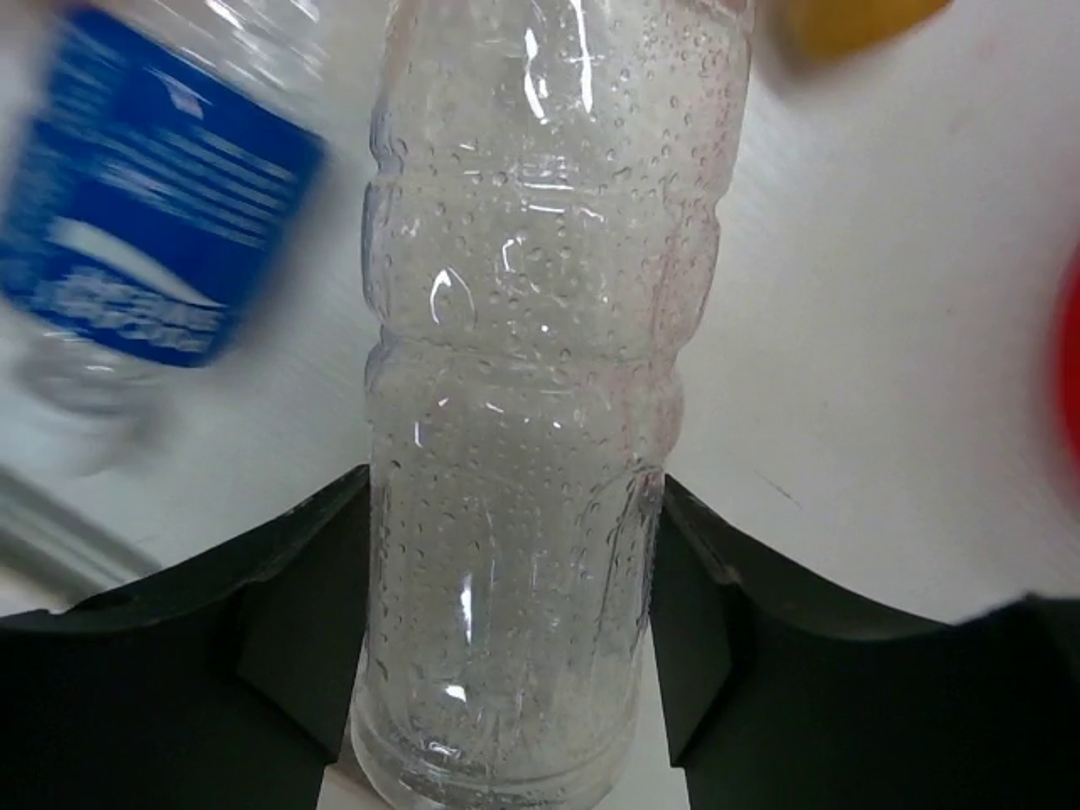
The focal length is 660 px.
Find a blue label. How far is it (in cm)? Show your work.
Position in the image: (159, 186)
Edge pixels: (75, 331), (203, 71)
Size in the image = sqrt((203 - 75)^2 + (331 - 71)^2) = 290 px
Real size ≈ 6.9 cm
Depth = focal length * real size / size in the image = 660 * 6.9 / 290 = 15.7 cm
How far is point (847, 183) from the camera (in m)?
0.209
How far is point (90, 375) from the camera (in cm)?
21.9
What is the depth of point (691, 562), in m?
0.100
